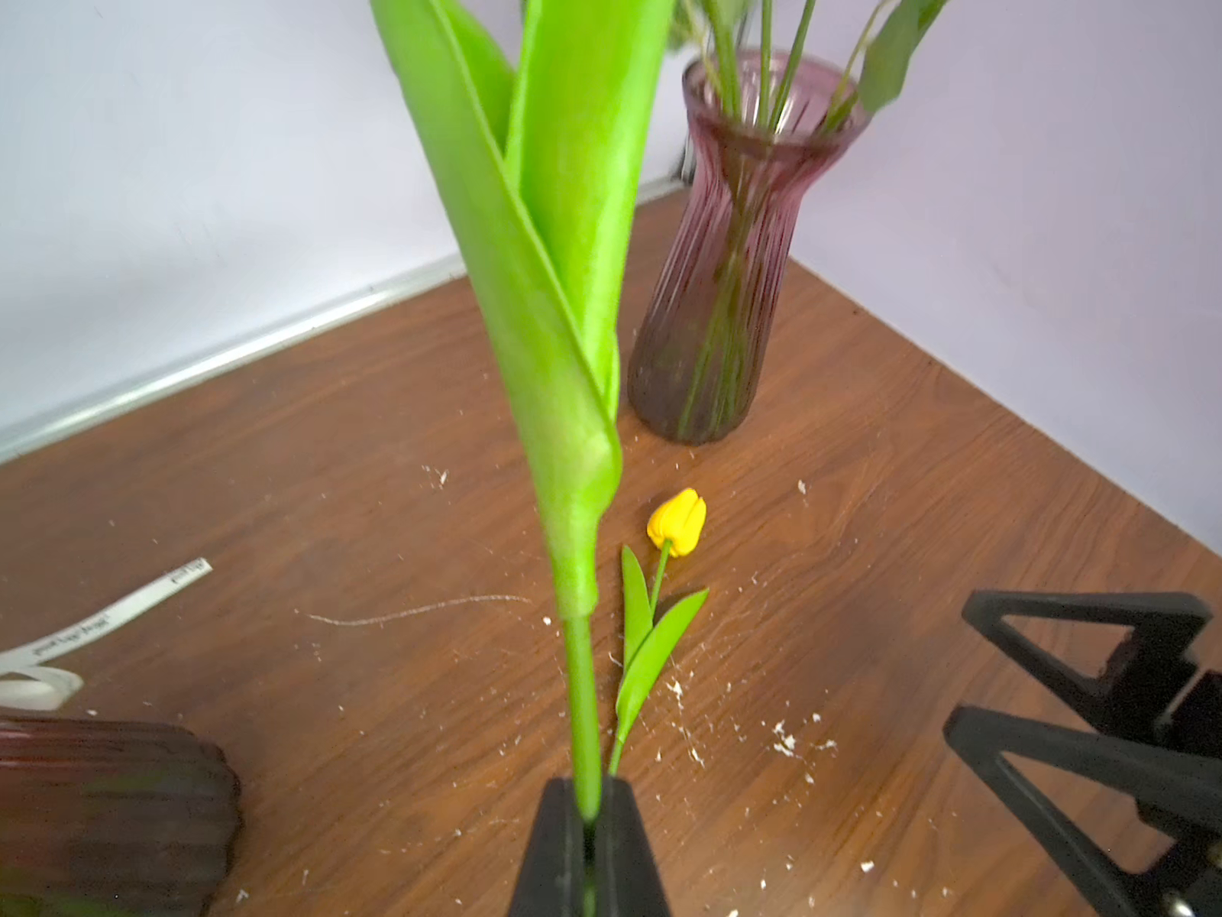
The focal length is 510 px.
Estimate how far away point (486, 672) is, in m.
0.322
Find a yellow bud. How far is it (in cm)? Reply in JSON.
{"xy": [677, 523], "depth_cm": 35.5}
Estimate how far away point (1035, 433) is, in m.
0.472
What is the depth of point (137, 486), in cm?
37.8
